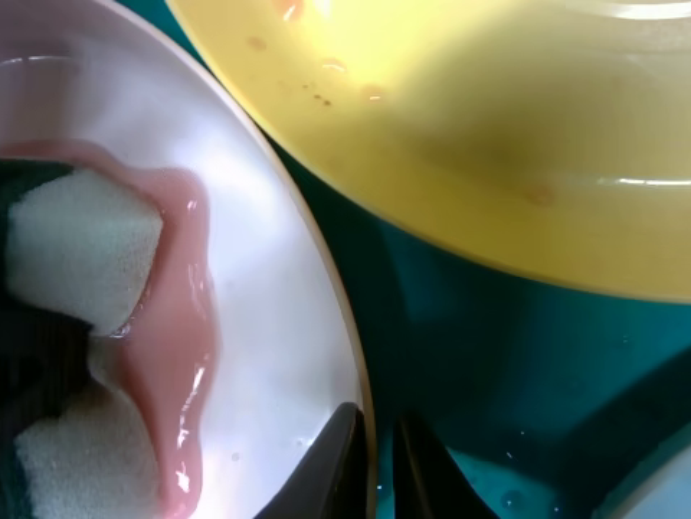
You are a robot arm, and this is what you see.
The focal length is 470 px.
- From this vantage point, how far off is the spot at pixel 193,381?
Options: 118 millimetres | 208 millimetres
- 118 millimetres
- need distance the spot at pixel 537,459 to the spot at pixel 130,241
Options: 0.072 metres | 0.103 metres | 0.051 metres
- 0.103 metres
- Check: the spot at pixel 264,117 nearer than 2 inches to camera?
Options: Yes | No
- No
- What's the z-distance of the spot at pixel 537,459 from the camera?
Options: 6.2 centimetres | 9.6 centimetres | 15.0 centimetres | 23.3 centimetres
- 9.6 centimetres
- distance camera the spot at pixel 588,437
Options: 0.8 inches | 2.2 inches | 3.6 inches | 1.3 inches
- 3.6 inches
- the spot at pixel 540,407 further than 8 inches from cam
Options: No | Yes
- No
